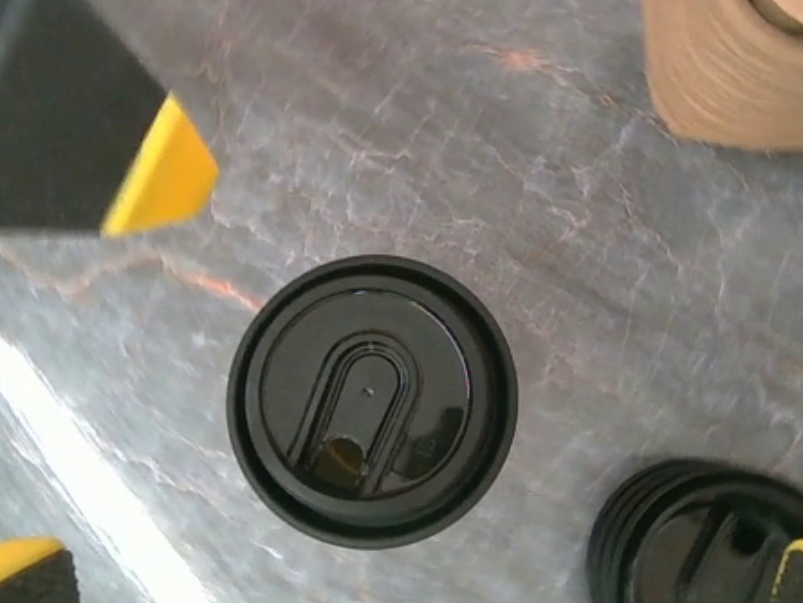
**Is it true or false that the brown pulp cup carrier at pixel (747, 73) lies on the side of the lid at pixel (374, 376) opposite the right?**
false

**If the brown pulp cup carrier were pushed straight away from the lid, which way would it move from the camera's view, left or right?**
right

